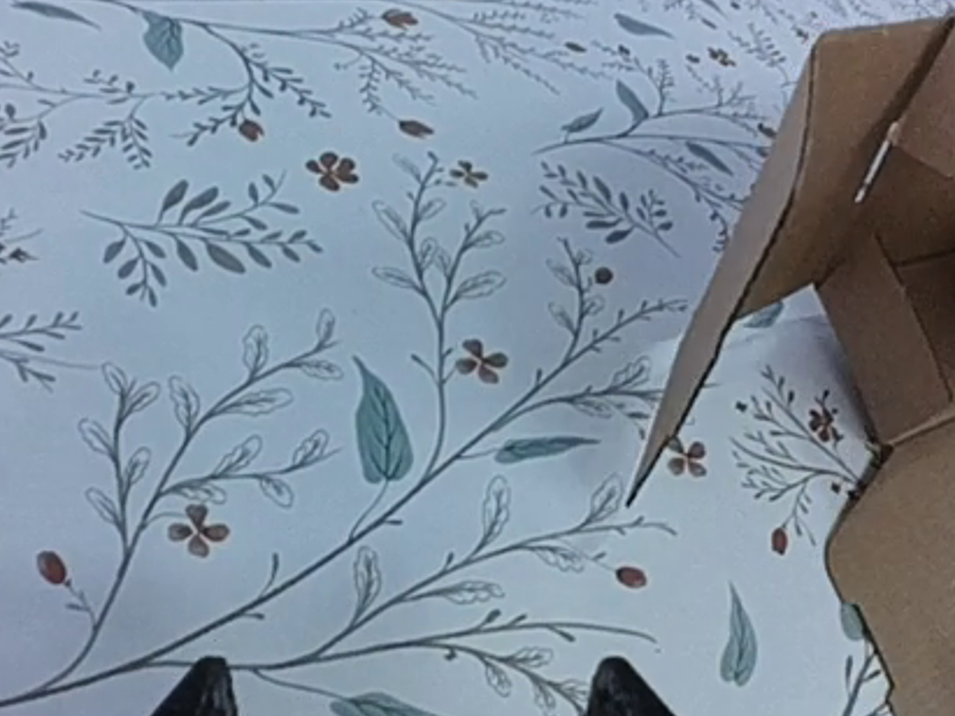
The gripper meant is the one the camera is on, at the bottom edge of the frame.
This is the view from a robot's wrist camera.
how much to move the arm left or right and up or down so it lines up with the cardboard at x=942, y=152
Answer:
13.6 centimeters right; 4.8 centimeters up
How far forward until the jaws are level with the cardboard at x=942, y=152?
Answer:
Approximately 10.9 centimeters
